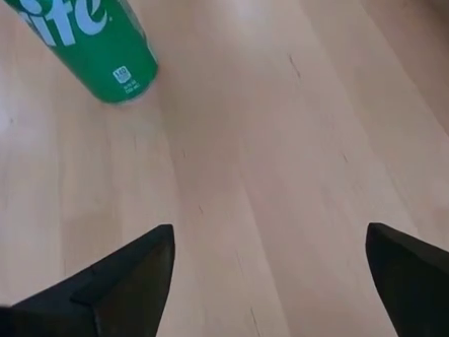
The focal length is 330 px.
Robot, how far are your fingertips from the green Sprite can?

19.5 centimetres

